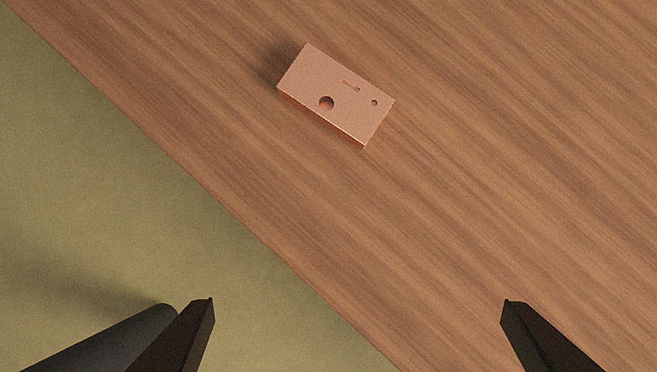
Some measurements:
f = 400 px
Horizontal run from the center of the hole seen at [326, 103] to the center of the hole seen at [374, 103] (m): 0.044
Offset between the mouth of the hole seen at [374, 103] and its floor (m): 0.005
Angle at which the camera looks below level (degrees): 85
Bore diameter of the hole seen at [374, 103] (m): 0.006
